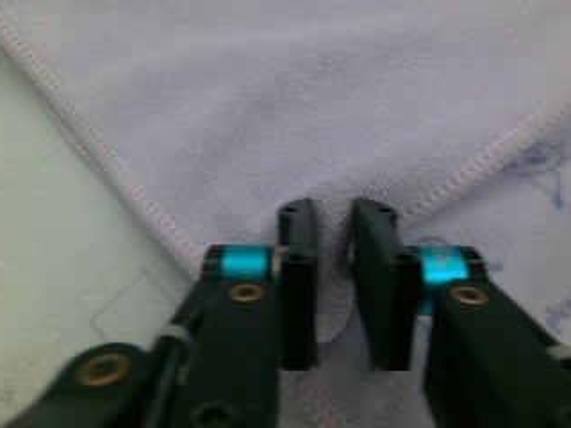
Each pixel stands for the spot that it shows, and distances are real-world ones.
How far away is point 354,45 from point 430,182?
0.06 metres

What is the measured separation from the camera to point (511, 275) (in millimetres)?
99

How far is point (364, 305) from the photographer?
0.292 feet

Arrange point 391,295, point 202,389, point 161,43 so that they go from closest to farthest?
1. point 202,389
2. point 391,295
3. point 161,43

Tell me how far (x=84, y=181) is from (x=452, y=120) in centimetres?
12.1

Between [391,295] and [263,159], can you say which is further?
[263,159]

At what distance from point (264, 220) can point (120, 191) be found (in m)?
0.05

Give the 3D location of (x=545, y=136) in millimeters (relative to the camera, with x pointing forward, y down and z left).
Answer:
(125, -26, -86)

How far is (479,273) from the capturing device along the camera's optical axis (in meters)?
0.08

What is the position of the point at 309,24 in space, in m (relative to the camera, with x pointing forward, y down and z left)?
(0.150, -0.074, -0.009)

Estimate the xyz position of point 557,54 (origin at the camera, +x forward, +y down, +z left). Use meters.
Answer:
(0.143, -0.061, -0.103)

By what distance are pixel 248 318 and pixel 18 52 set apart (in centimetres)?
13.7

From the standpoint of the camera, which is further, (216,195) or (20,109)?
(20,109)

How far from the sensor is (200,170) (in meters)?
0.11

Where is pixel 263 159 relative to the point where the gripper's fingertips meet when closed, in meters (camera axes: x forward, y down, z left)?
(0.002, -0.024, 0.019)

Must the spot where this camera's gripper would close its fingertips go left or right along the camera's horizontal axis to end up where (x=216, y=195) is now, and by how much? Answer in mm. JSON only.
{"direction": "left", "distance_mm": 32}

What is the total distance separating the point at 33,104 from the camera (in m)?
0.14

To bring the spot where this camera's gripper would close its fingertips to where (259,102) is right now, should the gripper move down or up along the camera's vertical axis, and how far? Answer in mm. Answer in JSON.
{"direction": "up", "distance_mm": 43}

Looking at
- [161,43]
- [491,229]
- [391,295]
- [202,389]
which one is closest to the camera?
[202,389]

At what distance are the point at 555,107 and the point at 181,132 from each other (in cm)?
12.0

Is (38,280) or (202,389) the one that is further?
(38,280)

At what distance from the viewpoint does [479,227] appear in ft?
0.35

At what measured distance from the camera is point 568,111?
0.404ft

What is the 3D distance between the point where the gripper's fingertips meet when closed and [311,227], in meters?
0.03

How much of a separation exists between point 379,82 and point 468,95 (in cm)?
3.1

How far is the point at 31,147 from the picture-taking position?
137 millimetres

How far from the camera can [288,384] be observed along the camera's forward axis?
8.6 cm
